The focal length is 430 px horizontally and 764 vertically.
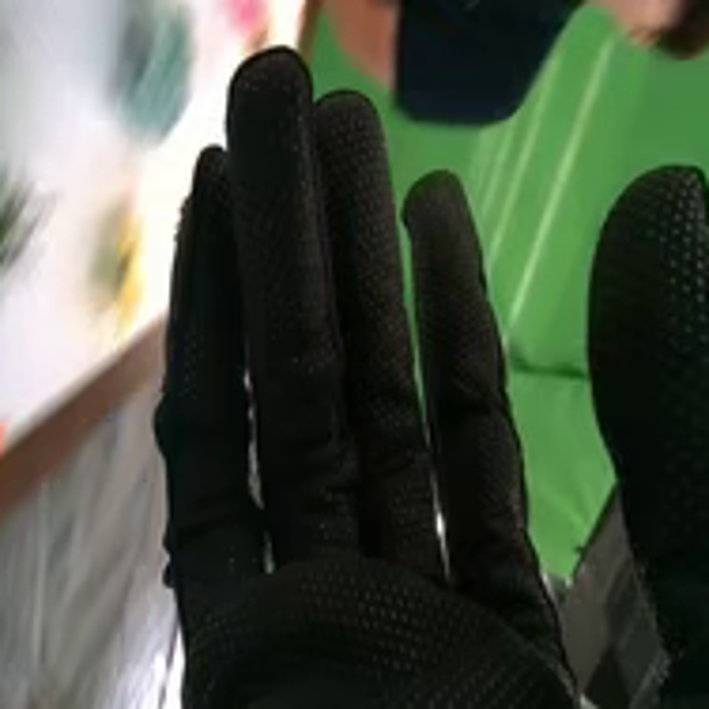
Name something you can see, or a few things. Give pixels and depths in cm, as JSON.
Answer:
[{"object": "blue-green flower", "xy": [156, 69], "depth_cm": 23.8}]

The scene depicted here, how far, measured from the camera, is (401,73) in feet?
2.613

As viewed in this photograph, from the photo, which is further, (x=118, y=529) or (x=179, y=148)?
(x=118, y=529)

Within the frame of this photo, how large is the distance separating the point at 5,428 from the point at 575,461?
61.28 inches

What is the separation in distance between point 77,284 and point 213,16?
12.8 cm

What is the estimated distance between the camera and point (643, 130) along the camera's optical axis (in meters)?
1.272

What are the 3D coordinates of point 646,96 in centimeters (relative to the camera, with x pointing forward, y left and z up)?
(126.0, -88.1, 43.8)

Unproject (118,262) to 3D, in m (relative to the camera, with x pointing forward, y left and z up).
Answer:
(0.262, 0.144, 0.032)

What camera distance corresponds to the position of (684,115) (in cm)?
125.0

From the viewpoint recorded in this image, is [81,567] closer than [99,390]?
No

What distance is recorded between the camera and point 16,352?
0.214m

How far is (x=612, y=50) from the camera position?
125.8 centimetres

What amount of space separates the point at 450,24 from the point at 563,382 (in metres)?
0.921

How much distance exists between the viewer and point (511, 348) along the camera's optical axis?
1.435 m

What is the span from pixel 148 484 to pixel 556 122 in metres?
1.756

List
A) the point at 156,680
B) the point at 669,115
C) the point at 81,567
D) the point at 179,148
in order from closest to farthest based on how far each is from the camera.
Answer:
the point at 179,148 → the point at 669,115 → the point at 81,567 → the point at 156,680

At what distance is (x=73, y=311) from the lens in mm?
241

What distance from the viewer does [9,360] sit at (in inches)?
8.33
